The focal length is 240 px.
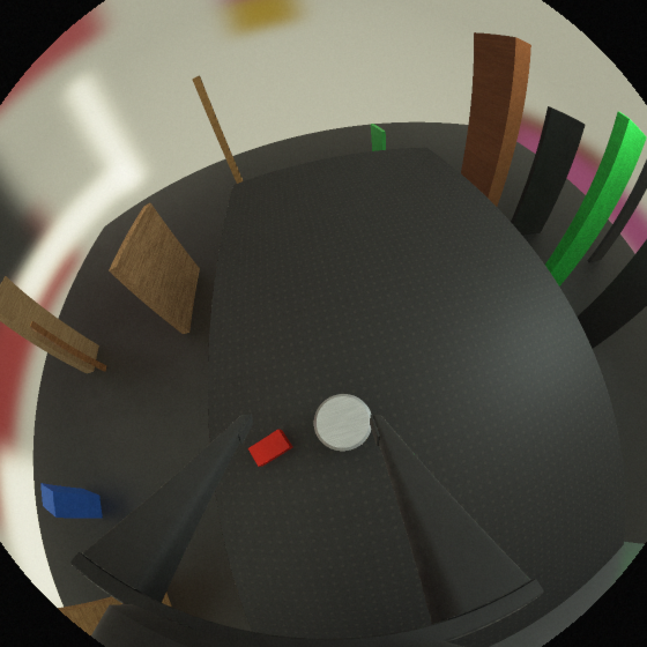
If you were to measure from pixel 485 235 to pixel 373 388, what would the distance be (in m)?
0.521

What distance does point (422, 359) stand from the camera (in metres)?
0.411

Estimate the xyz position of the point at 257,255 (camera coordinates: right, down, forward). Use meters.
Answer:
(-0.177, -0.180, 0.612)

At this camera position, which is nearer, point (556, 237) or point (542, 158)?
point (542, 158)

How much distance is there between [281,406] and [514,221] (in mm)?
2153

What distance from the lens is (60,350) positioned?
1248mm

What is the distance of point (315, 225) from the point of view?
63.2 cm

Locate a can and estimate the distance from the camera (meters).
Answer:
(342, 422), 0.282 meters

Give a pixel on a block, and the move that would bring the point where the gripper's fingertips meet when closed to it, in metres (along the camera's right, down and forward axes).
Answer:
[270, 447], offset (-0.080, 0.151, 0.231)

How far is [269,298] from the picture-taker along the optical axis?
1.750 feet

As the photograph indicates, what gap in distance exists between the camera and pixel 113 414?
1370 mm

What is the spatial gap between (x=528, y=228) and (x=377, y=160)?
1757 mm

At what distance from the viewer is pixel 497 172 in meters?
1.009

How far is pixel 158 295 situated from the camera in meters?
1.308

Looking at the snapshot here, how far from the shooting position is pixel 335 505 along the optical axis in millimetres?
315

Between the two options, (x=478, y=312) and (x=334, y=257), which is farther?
(x=334, y=257)

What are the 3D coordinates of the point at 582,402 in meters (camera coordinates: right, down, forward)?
(0.557, 0.170, 0.284)

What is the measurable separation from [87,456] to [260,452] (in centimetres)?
240.9

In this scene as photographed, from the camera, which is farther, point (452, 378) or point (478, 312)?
point (478, 312)
